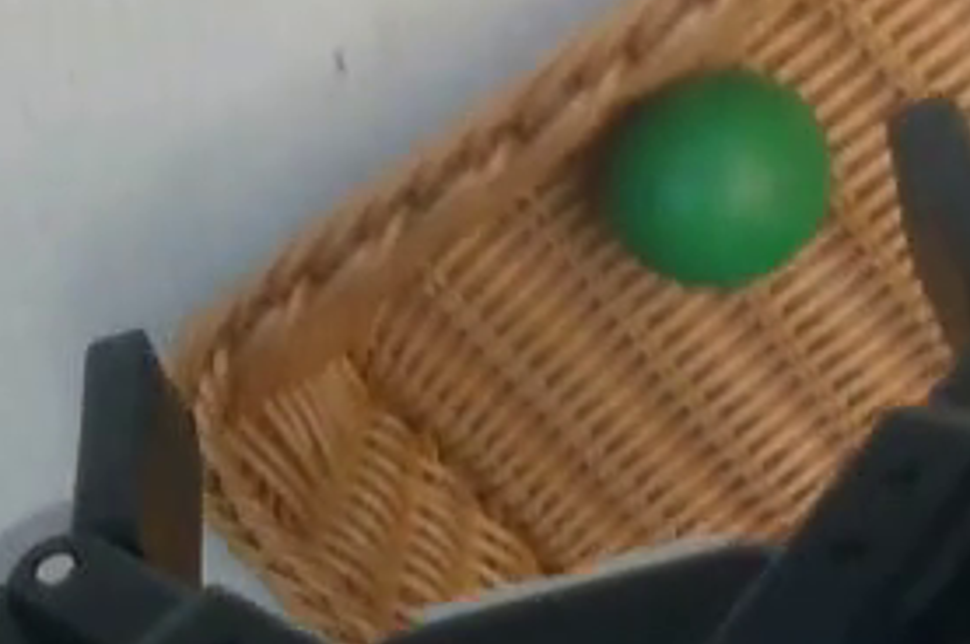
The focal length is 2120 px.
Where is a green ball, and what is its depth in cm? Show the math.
Pixel: (719, 166)
Edges: (604, 178), (828, 178)
Apparent span = 828 − 604 = 224 px
Real span ≈ 4.2 cm
Depth = focal length × real span ÷ apparent span = 2120 × 4.2 ÷ 224 = 39.8 cm
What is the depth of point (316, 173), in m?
0.463
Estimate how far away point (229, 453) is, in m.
0.433
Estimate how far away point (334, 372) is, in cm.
46.7
